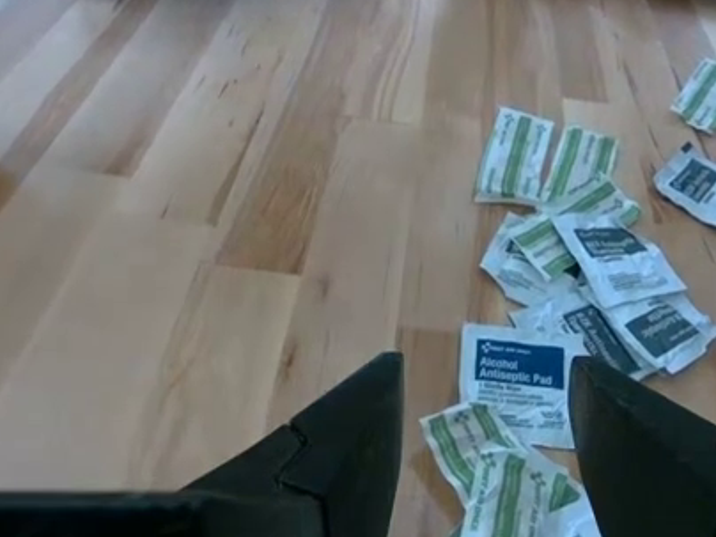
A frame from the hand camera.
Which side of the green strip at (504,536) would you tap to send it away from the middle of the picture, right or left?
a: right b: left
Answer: b: left
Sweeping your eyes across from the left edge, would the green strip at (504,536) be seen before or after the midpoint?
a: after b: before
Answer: a: after
